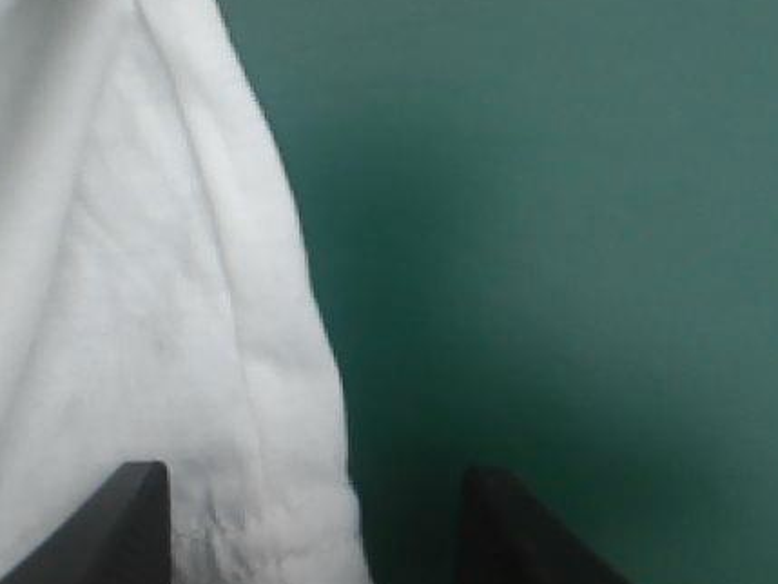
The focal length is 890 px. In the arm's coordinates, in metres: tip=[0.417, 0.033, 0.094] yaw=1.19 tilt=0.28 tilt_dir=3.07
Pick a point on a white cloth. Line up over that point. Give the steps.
White cloth: at (17, 272)
Where the gripper would land: (315, 513)
Offset right in the image ≈ -0.043 m
Offset up in the image ≈ 0.033 m
Image right, in the arm's axes = (cos(yaw), sin(yaw)) = (cos(1.19), sin(1.19)) = (0.372, 0.928)
Image up, in the arm's axes = (-sin(yaw), cos(yaw)) = (-0.928, 0.372)
Move = offset right × image right + offset up × image up = -0.043 × (0.372, 0.928) + 0.033 × (-0.928, 0.372) = (-0.047, -0.028) m
Target = tip + move = (0.417, 0.033) + (-0.047, -0.028) = (0.370, 0.005) m
Distance to move = √((-0.047)² + (-0.028)²) = 0.055 m
Lined up to begin with (within 0.02 m)? 0.055 ≥ 0.02, so no
